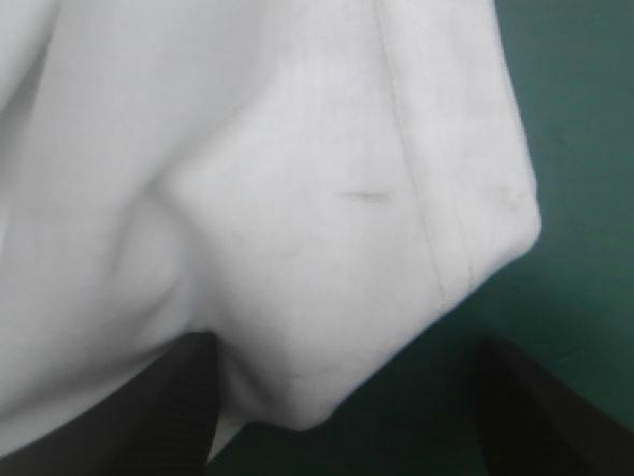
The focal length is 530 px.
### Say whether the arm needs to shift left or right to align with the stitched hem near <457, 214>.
right

